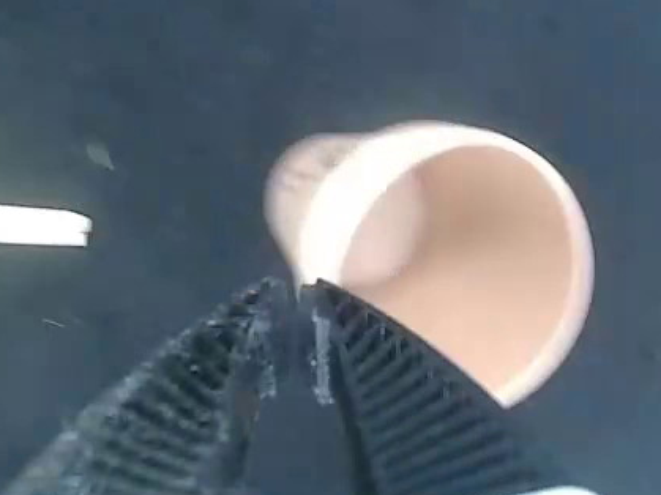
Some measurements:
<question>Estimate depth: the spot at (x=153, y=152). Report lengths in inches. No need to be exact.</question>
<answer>10 inches</answer>
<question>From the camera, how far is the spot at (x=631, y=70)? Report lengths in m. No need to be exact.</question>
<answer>0.30 meters</answer>
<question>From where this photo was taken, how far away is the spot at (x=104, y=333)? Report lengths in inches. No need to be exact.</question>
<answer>10 inches</answer>
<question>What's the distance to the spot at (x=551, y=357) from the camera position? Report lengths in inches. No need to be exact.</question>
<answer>8 inches</answer>
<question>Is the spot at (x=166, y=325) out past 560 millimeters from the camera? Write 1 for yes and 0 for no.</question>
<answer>0</answer>
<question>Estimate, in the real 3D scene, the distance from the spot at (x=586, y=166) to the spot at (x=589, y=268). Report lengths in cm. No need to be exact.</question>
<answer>5 centimeters</answer>
